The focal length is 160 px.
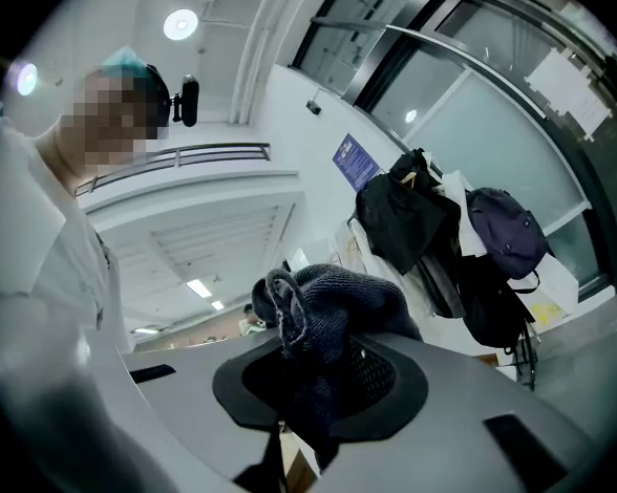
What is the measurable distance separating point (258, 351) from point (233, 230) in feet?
8.425

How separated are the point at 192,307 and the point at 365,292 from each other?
5.076 meters

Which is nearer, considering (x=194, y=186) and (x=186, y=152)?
(x=194, y=186)

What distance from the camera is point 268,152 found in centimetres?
242.1

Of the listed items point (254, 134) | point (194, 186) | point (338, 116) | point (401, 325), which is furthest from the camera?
point (254, 134)

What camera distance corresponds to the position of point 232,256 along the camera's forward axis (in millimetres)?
2941

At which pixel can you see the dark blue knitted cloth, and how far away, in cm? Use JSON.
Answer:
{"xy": [337, 299], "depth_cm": 8.9}

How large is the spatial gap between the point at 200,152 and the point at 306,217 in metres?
1.823

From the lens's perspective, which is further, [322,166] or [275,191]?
[275,191]

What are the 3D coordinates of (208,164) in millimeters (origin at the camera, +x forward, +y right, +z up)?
(1679, -1245, 1003)

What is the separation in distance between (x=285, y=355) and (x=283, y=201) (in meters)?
2.000

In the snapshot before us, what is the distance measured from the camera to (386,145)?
0.903m

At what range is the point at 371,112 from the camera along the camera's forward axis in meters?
1.256

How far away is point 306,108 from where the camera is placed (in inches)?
56.95

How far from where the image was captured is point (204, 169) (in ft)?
4.776

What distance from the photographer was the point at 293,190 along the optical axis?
1.859 metres

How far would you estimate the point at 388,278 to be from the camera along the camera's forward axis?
784 mm

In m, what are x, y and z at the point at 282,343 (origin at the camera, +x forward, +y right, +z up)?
(0.077, -0.014, -0.051)
